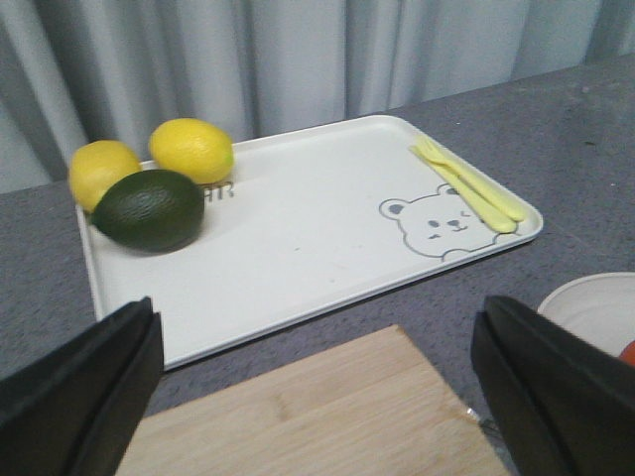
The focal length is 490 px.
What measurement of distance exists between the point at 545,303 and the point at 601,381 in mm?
291

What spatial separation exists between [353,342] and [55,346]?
20.2 centimetres

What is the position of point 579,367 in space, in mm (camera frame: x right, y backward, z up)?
(39, -73, -23)

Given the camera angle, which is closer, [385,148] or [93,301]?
[93,301]

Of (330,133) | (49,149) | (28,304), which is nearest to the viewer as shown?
(28,304)

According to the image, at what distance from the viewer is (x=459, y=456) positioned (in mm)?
259

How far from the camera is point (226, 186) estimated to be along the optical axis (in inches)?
19.26

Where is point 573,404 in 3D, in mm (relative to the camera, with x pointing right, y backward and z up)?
(39, -74, -28)

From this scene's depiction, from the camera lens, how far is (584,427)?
72 millimetres

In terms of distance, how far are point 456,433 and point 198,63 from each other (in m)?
0.433

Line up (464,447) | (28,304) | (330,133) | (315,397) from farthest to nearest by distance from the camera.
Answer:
(330,133) → (28,304) → (315,397) → (464,447)

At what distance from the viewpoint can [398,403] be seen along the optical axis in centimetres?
28.4

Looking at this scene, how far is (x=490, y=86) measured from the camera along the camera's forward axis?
728mm

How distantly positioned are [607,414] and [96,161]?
0.426 metres

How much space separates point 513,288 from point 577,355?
33.0 centimetres

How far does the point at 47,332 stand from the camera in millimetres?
342

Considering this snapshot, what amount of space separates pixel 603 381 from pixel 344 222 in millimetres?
376

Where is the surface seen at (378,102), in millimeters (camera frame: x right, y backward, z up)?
(81, -652, 152)

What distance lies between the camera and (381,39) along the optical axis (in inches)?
23.50

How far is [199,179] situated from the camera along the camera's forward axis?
1.530ft

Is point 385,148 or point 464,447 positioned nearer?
point 464,447

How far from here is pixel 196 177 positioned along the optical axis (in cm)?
46.1
